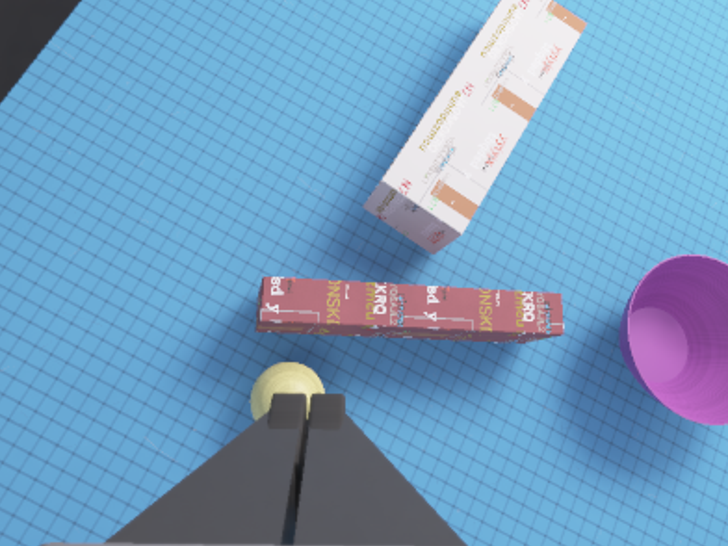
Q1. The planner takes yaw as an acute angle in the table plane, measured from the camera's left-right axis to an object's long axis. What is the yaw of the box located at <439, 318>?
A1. 1°

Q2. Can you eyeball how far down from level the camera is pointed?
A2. 74°

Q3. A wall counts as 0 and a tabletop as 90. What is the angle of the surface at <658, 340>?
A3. 90°

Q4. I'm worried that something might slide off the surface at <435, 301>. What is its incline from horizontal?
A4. 0°

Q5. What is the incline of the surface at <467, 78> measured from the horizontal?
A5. 0°

